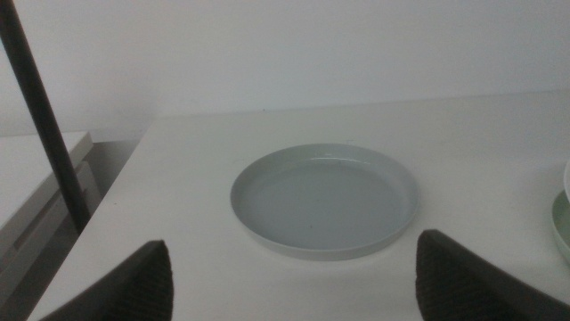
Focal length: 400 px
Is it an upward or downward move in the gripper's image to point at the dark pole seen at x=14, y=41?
up

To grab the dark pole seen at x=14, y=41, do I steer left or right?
left

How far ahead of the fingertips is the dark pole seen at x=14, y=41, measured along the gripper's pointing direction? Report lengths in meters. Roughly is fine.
0.28

